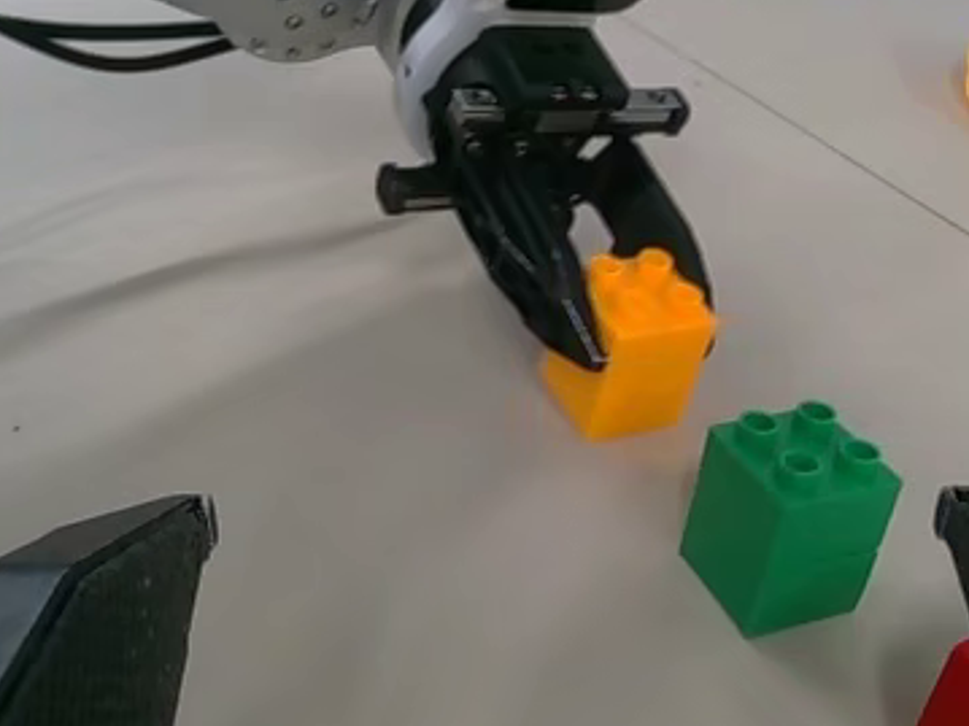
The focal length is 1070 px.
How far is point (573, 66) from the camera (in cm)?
30.2
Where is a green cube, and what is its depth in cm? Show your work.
Position in the image: (797, 495)
Edge pixels: (698, 491), (875, 549)
Apparent span = sqrt((875 - 698)^2 + (549 - 491)^2) = 186 px
Real span ≈ 4.1 cm
Depth = focal length * real span / apparent span = 1070 * 4.1 / 186 = 23.6 cm
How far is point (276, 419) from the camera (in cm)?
28.9
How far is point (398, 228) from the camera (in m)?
0.388
